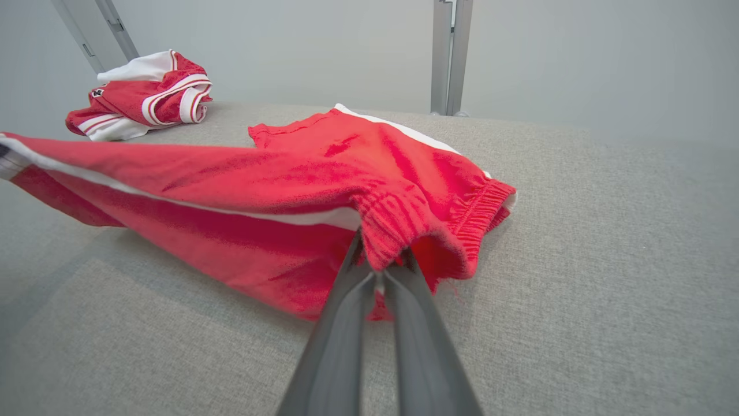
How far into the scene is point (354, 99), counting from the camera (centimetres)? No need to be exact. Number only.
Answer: 69
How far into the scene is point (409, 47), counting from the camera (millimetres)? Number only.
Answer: 577
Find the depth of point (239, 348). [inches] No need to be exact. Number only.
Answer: 7
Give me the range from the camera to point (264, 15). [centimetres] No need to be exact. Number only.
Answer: 62
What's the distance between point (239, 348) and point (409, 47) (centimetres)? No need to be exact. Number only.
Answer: 60
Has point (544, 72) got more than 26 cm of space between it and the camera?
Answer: yes
